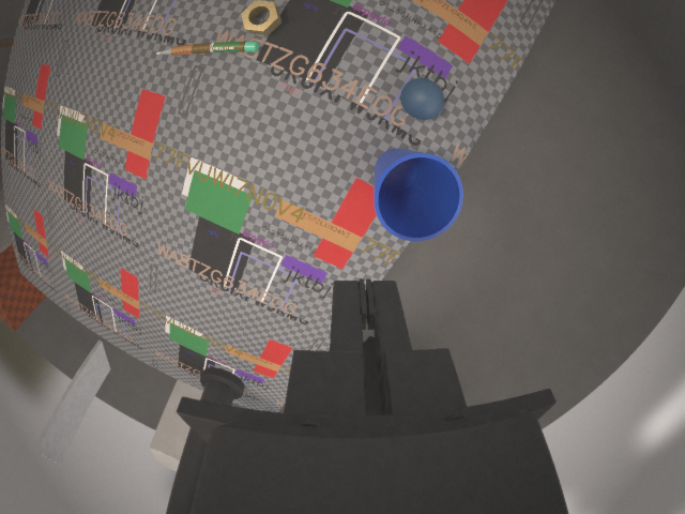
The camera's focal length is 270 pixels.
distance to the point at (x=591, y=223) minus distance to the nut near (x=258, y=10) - 89.0cm.
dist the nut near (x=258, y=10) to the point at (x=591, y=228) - 175.4cm.
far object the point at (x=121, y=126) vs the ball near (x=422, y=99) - The point at (x=121, y=126).
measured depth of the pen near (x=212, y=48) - 18.4cm.
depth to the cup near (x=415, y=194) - 24.9cm.
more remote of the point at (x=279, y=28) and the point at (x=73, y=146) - The point at (x=73, y=146).
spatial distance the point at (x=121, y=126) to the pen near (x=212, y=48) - 15.4cm.
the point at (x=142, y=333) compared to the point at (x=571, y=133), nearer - The point at (x=142, y=333).
